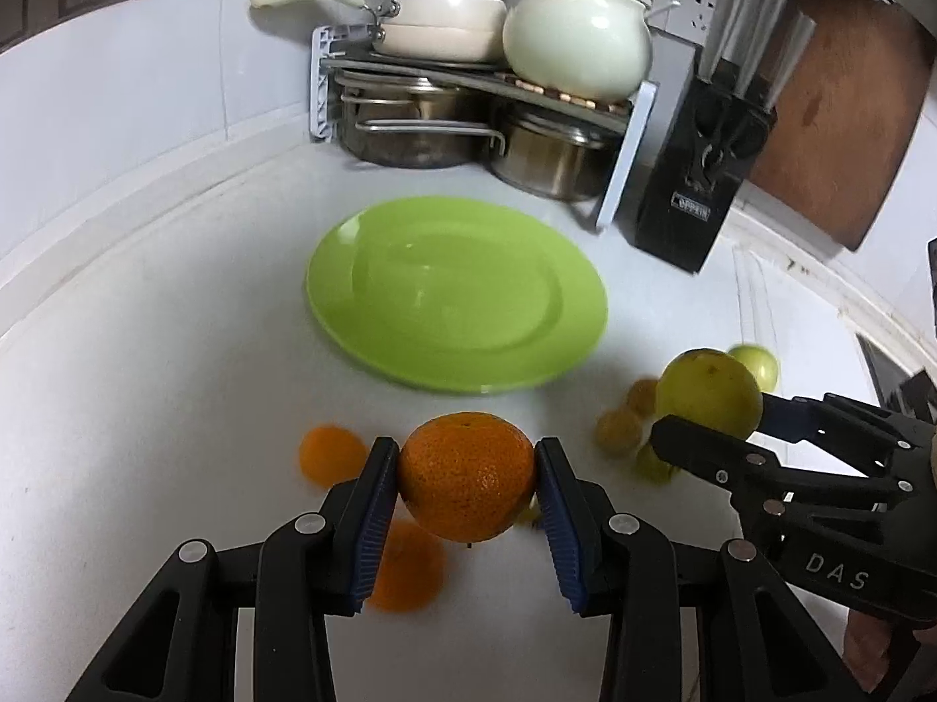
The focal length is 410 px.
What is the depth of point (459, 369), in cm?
23.8
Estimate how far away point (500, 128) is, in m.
0.425
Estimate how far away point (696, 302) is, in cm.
35.5
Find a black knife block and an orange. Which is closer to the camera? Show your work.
Black knife block: pixel (696, 176), depth: about 33.2 cm
Orange: pixel (465, 469), depth: about 10.0 cm
Depths: 10.0 < 33.2
Closer to the camera: orange
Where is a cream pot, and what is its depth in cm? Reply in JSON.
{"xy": [575, 36], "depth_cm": 27.8}
